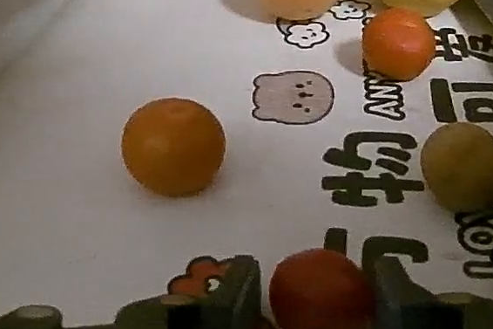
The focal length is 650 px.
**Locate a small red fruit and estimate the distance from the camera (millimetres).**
(319, 295), 149 millimetres

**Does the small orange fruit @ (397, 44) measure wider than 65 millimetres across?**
No

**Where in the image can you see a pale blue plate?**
Not in this picture

